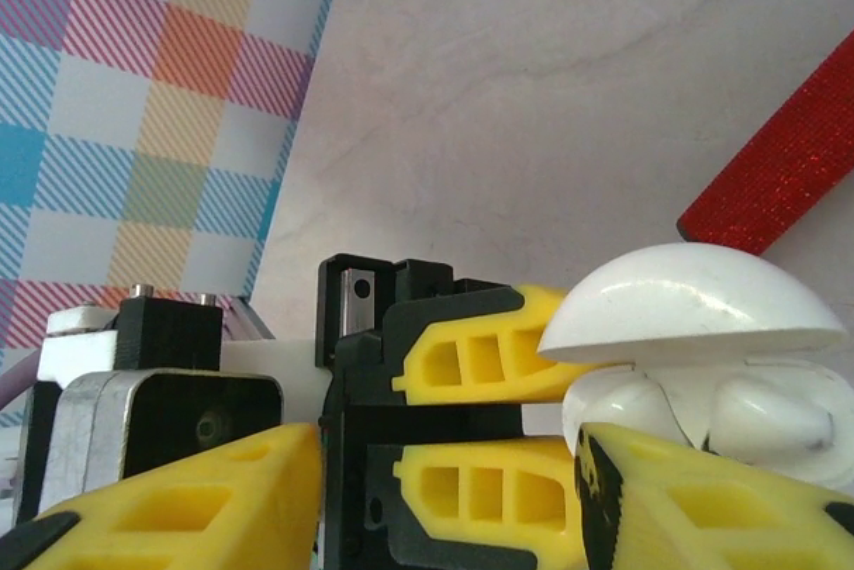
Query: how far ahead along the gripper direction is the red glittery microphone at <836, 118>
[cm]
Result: 15.6 cm
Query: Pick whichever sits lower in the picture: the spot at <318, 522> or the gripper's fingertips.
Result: the spot at <318, 522>
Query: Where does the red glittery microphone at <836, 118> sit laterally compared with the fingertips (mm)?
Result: right 160 mm
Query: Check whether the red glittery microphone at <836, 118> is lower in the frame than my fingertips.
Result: no
